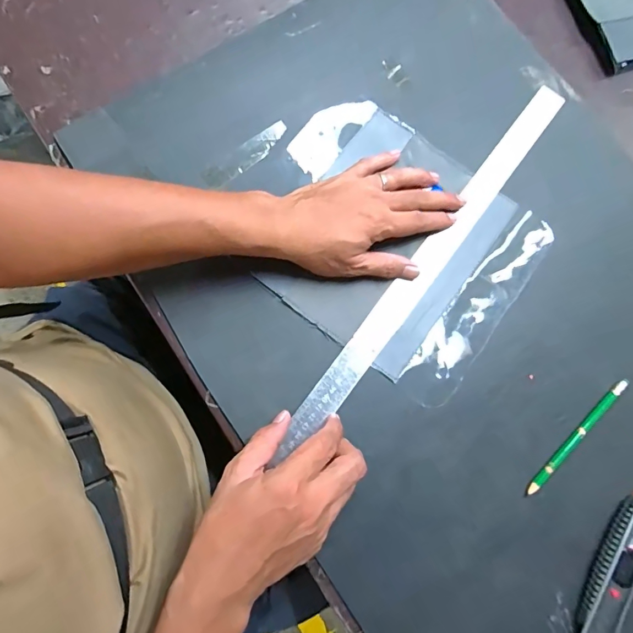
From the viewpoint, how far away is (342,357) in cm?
38.2

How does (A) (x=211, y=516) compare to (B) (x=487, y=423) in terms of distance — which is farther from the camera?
(B) (x=487, y=423)

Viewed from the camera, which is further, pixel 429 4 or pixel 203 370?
pixel 429 4

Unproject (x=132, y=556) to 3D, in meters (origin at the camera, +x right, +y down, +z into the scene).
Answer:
(-0.133, 0.174, 0.305)

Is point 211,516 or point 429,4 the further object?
point 429,4

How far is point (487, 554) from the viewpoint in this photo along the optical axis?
35.5cm

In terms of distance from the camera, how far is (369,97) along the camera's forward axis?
0.443m

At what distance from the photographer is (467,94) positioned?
442mm

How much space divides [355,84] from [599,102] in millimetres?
262

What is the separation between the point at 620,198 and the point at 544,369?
199mm

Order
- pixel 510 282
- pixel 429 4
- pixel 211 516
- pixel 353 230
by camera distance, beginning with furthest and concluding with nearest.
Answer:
pixel 429 4, pixel 510 282, pixel 353 230, pixel 211 516

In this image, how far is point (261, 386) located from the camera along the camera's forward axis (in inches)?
15.06

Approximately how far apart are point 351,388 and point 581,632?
0.263 meters

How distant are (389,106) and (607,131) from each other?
23.1 cm

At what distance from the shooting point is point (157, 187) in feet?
1.079

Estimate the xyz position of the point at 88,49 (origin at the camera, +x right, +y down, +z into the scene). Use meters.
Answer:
(-0.241, -0.282, 0.444)

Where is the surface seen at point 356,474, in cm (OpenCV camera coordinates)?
(3.0, 12.0, 32.0)

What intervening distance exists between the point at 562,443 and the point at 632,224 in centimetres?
23.3

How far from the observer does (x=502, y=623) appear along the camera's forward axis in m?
0.346

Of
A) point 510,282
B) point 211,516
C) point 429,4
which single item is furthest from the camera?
point 429,4

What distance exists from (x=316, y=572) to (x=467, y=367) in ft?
0.721

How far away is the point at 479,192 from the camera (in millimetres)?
419

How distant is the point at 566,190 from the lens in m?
0.429
